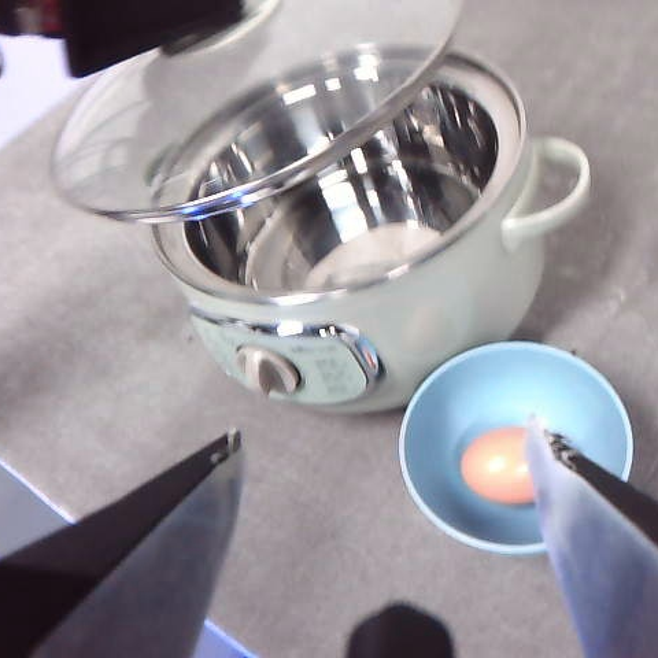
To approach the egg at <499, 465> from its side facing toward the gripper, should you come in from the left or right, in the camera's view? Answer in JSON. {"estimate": "left"}
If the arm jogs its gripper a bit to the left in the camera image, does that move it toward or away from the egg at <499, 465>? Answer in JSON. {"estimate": "away from"}
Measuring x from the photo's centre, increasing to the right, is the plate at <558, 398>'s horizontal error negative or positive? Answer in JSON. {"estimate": "positive"}
